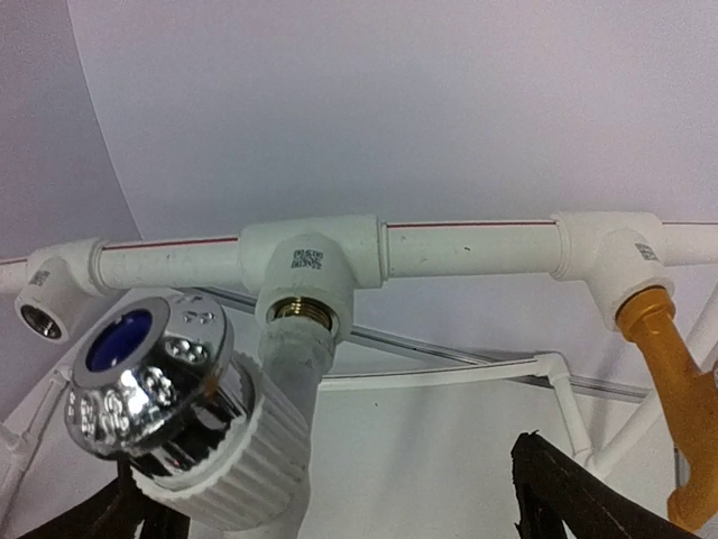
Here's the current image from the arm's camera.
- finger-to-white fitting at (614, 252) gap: 15 cm
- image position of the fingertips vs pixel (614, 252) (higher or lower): lower
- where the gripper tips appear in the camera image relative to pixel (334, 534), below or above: above
